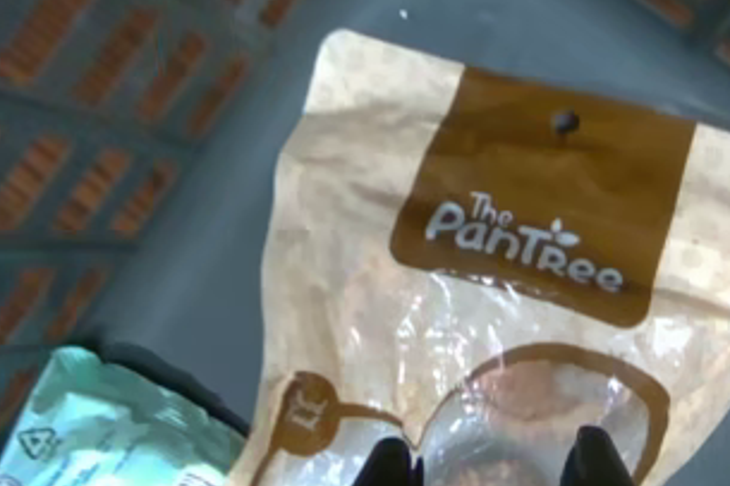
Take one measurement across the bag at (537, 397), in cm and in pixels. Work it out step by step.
Real size ≈ 13.0 cm
Edge pixels: (266, 332), (706, 439)
Size in pixels = sqrt((706 - 266)^2 + (439 - 332)^2) = 453 px
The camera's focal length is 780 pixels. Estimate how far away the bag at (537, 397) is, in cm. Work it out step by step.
Depth = focal length * real size / size in pixels = 780 * 13.0 / 453 = 22.4 cm
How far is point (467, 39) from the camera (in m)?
0.232
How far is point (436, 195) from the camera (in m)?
0.216
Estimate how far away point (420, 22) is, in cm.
23.3
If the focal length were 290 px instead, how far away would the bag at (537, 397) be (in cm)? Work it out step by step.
Depth = focal length * real size / size in pixels = 290 * 13.0 / 453 = 8.3 cm
